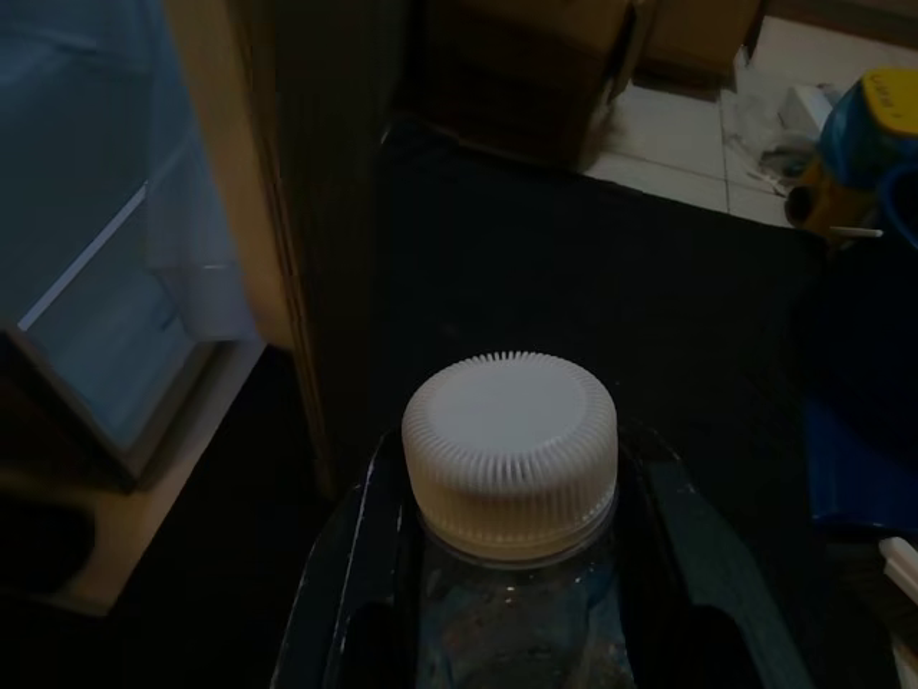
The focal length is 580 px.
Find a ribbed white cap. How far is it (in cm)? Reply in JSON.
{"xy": [509, 438], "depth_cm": 6.9}
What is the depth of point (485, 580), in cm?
7.2
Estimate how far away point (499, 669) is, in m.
0.076
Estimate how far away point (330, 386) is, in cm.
36.4
